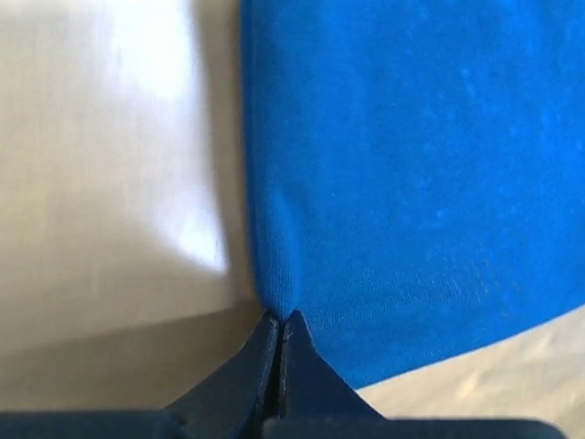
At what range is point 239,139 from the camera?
0.449ft

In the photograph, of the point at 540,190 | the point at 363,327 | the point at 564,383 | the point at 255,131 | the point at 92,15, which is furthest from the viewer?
the point at 564,383

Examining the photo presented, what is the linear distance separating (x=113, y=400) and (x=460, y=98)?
13.6cm

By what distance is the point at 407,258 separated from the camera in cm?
16.7

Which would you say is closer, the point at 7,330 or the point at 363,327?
the point at 7,330

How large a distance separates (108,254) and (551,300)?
0.177 metres

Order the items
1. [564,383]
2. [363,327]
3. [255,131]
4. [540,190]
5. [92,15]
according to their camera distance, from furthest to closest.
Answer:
[564,383] > [540,190] > [363,327] > [255,131] > [92,15]

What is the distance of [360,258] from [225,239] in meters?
0.042

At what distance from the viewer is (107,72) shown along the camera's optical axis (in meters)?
0.118

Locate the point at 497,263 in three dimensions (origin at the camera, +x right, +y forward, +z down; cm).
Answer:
(7.6, 19.0, 1.6)

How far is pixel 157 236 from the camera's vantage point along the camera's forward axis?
0.130 metres

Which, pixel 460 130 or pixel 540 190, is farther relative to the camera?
pixel 540 190

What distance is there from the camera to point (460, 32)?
0.162 metres

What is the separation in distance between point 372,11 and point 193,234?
0.077 metres

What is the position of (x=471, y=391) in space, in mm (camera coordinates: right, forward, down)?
(73, 207, 70)

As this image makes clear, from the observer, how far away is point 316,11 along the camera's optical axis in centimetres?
13.6

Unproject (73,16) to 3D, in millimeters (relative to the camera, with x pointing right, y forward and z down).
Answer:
(-46, 113, -42)

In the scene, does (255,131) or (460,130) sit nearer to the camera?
(255,131)

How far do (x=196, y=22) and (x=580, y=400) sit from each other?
0.833 ft

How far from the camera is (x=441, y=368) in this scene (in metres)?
0.195

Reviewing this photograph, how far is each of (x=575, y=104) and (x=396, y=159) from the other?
8.7cm

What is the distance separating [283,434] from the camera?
0.104ft

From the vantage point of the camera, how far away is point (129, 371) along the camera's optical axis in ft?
0.436
